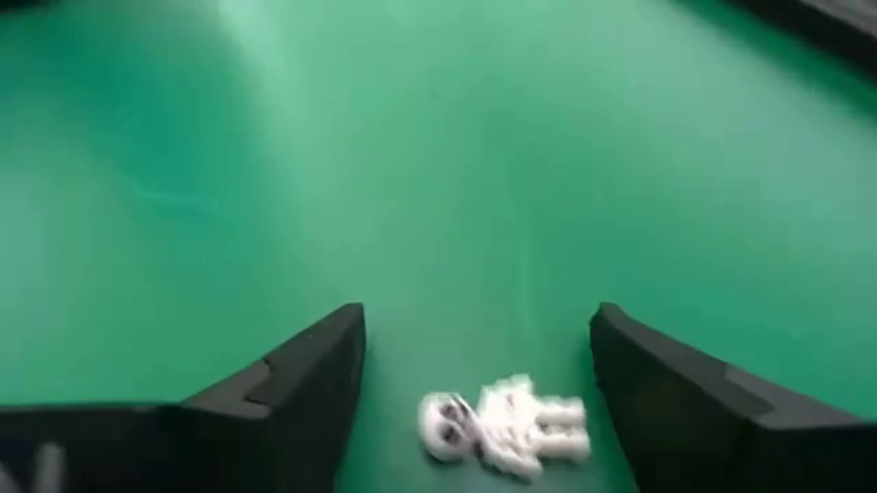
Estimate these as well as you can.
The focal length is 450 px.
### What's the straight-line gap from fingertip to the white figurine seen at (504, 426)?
2.4 cm

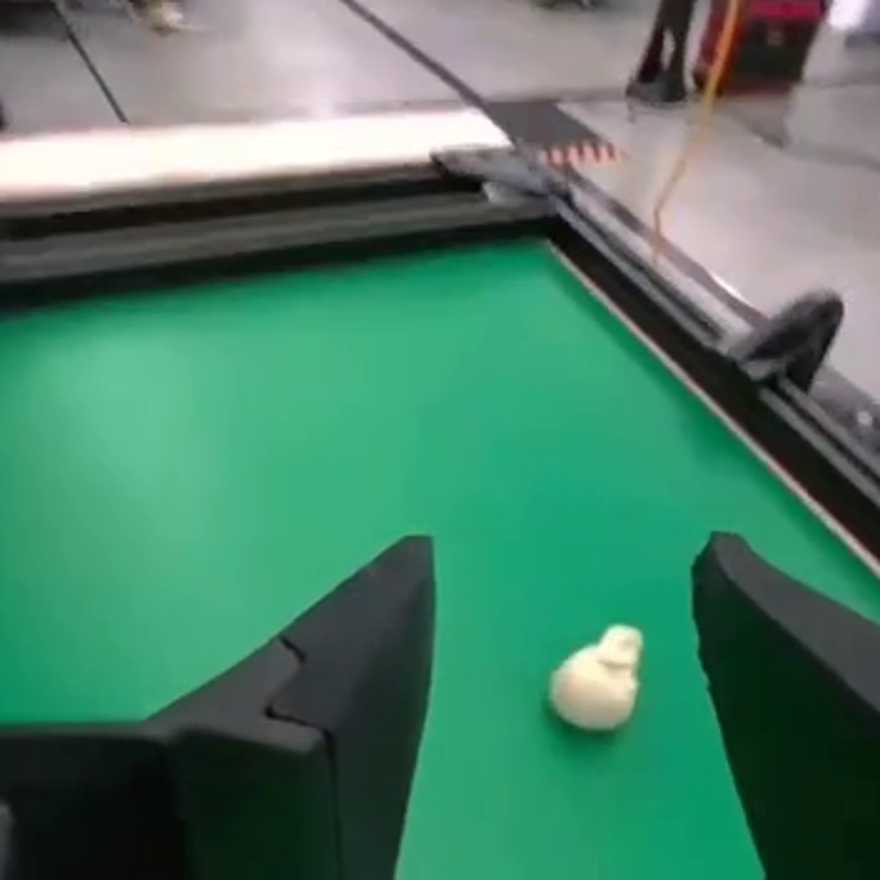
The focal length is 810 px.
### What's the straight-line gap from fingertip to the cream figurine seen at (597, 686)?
12.7 cm

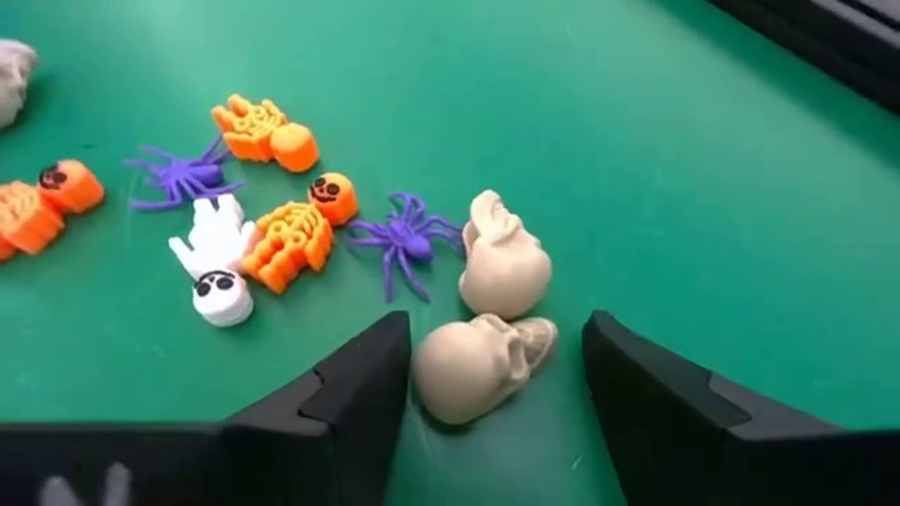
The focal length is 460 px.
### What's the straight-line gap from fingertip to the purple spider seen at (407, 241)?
3.2 cm

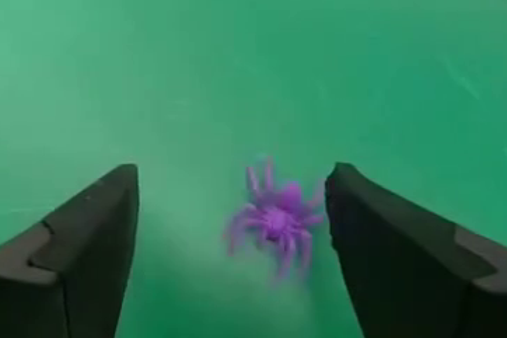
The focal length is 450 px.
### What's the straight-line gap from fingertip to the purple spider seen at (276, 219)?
2.3 cm

